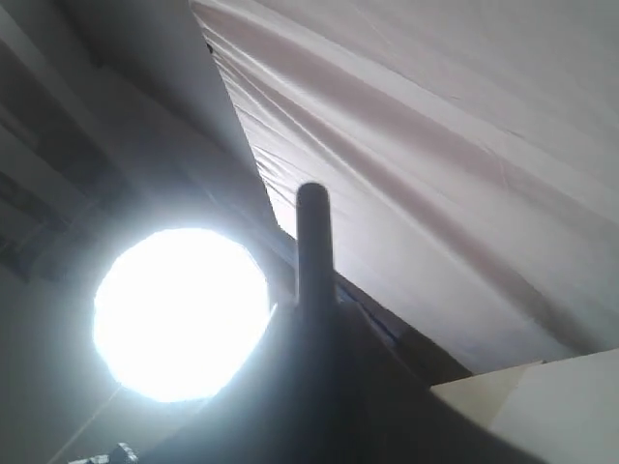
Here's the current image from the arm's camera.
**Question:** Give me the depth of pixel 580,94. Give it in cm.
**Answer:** 48.9 centimeters

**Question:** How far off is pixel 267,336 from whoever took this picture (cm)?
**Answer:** 9.9 centimeters

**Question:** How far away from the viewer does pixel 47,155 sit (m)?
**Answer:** 3.213 meters

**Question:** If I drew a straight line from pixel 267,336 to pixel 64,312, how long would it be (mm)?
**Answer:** 3943 millimeters

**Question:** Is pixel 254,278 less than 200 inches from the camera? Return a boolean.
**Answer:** true

